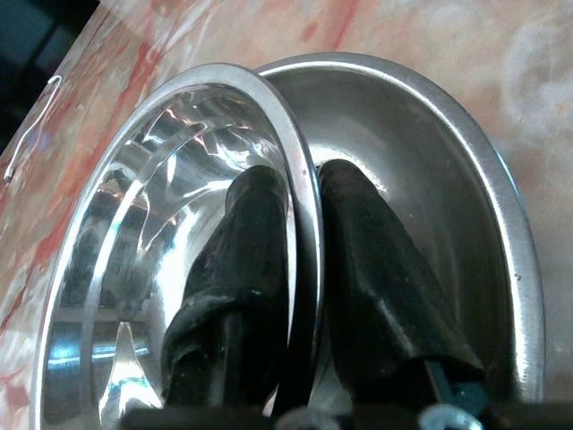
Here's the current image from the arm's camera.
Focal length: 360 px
Operator: Let me know the depth of the spot at column 392, row 223. Use a full sentence.
Robot: The camera is separated from the spot at column 392, row 223 by 2.6 inches.
Operator: does the spot at column 166, row 242 sit closer to the lens than the spot at column 303, row 241 does
Robot: no
Operator: Out of the spot at column 323, row 97 and the spot at column 524, row 189, which one is the farther away? Use a full sentence.
Robot: Of the spot at column 323, row 97 and the spot at column 524, row 189, the one farther from the camera is the spot at column 323, row 97.
